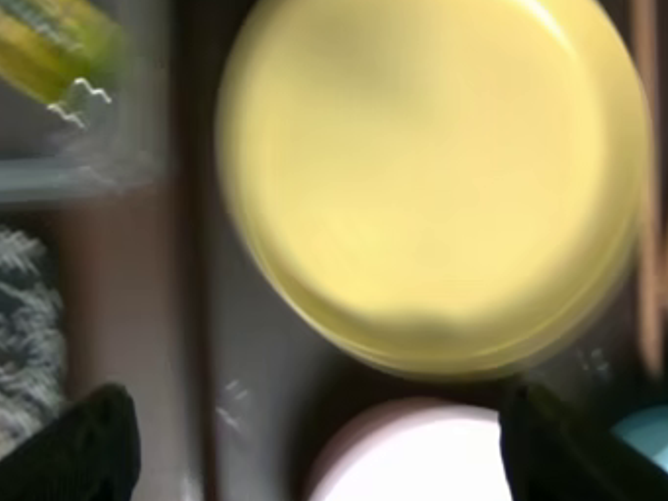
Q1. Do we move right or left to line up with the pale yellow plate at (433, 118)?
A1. right

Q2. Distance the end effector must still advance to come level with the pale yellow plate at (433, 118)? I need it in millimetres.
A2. approximately 195 mm

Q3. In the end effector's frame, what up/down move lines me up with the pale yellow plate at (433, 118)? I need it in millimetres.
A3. down 22 mm

